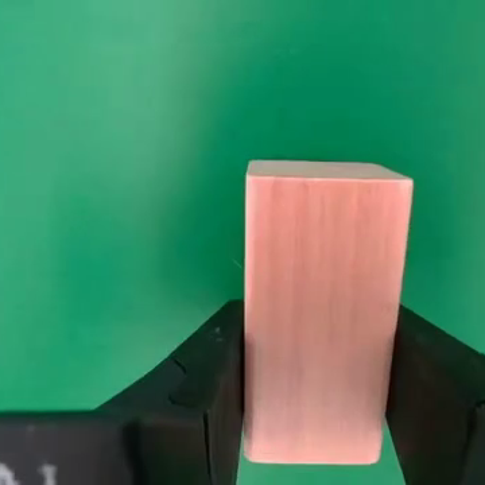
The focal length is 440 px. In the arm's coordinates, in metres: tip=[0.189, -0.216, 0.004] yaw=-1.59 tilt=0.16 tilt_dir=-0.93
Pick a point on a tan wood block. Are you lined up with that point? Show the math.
Tan wood block: pixel (324, 309)
Spot straight below the gripper: (306, 322)
Error right in the picture ≈ -0.002 m
Error up in the picture ≈ 0.014 m
Picture right, in the arm's axes = (cos(yaw), sin(yaw)) = (cos(-1.59), sin(-1.59)) = (-0.019, -1.000)
Picture up, in the arm's axes = (-sin(yaw), cos(yaw)) = (1.000, -0.019)
Move = error right × picture right + error up × picture up = -0.002 × (-0.019, -1.000) + 0.014 × (1.000, -0.019) = (0.014, 0.002) m
Target = tip + move = (0.189, -0.216) + (0.014, 0.002) = (0.203, -0.214) m
Length of the move = √(0.014² + 0.002²) = 0.014 m
Lined up (within 0.02 m)? 0.014 < 0.02, so yes
